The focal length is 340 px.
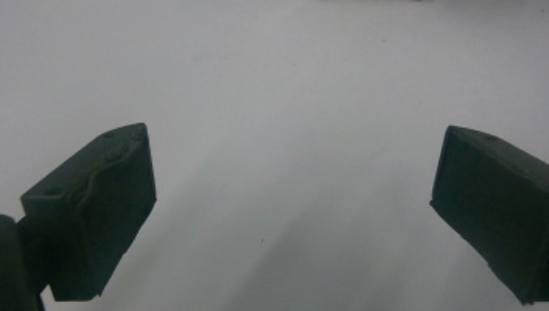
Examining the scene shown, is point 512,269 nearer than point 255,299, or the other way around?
point 512,269

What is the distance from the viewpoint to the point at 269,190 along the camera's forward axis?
146 mm

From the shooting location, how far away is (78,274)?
0.218 feet

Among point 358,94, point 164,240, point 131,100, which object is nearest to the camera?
point 164,240

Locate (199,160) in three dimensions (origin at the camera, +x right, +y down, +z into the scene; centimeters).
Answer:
(-3.6, 0.3, 16.1)

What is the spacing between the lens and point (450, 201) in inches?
3.55

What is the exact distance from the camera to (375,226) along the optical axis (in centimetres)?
13.0

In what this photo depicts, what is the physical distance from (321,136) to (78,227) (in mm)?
114

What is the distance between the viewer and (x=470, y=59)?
0.173m

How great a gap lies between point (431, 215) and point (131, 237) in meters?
0.107

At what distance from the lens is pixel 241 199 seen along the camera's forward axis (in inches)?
5.74

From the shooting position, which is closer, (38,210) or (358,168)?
(38,210)

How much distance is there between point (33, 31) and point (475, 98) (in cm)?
30.2

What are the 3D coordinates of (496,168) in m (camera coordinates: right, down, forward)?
(0.050, 0.003, 0.076)

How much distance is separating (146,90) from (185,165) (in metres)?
0.064

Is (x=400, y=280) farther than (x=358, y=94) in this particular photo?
No

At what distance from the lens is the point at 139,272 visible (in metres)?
0.133

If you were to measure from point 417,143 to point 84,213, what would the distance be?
131 mm

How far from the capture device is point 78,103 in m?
0.198

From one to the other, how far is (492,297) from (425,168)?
2.06 inches

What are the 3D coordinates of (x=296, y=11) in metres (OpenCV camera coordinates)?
(0.014, -0.093, 0.218)

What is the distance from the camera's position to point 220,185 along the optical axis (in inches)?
5.97

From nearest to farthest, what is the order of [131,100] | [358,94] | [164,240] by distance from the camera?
1. [164,240]
2. [358,94]
3. [131,100]
